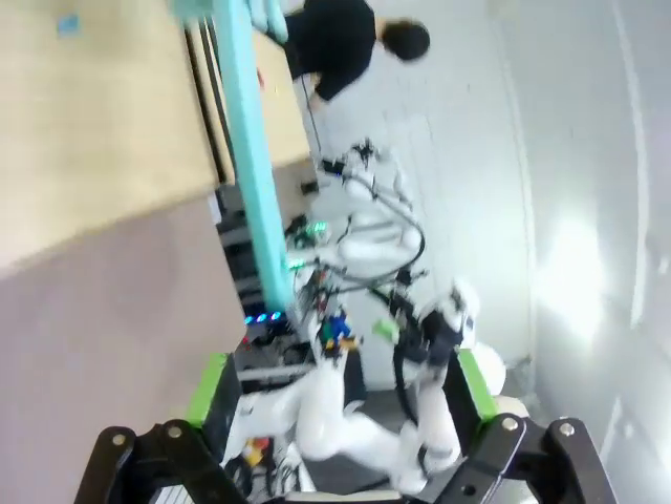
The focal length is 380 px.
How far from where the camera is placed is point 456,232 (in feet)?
10.895

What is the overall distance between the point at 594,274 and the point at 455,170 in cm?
150.3

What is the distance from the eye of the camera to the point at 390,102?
3.088m

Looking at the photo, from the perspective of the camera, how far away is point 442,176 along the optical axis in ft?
10.549

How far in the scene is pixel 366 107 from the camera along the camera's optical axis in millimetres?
3107

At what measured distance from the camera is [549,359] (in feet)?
10.448

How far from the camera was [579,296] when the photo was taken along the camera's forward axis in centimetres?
263.4

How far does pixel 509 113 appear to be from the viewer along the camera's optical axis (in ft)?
9.970

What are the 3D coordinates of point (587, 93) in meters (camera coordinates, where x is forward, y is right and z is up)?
(2.018, 1.799, 1.148)

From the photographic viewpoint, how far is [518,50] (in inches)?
103.92

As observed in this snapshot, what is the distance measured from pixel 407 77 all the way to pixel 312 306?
2270 millimetres

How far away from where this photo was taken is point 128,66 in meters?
0.211

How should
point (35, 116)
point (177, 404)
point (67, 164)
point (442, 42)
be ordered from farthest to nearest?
1. point (442, 42)
2. point (177, 404)
3. point (67, 164)
4. point (35, 116)

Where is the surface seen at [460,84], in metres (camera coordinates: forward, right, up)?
(3.011, 1.190, 1.566)

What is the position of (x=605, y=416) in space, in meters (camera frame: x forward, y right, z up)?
(2.319, 2.260, -1.267)

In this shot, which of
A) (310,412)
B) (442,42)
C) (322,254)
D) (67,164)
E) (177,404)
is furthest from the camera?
(442,42)

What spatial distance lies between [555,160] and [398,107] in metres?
1.405

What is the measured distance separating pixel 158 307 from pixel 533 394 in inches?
157.04

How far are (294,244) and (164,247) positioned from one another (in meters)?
1.164

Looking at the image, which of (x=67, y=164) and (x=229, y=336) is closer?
(x=67, y=164)

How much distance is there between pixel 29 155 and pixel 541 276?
12.223 ft

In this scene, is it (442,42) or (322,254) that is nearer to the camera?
(322,254)

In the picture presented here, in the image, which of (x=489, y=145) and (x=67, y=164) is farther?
(x=489, y=145)
